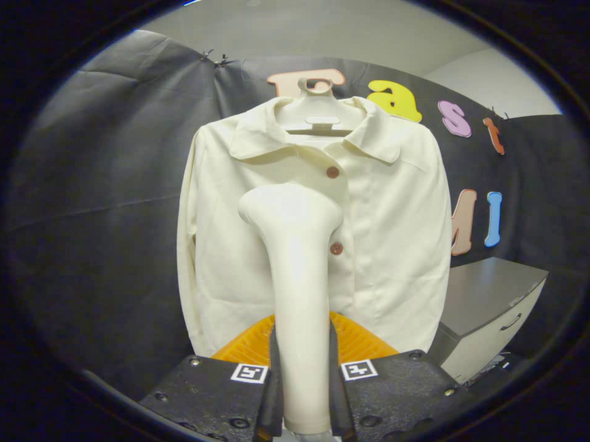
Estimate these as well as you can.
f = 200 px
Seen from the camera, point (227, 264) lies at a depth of 0.226 meters.
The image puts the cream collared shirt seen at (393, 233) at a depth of 0.221 meters.
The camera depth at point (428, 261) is 0.216 meters.
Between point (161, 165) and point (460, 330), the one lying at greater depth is point (161, 165).
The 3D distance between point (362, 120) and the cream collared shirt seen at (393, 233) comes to 0.176 meters.
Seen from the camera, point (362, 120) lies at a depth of 0.230 meters.
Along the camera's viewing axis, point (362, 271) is 0.221 meters out.
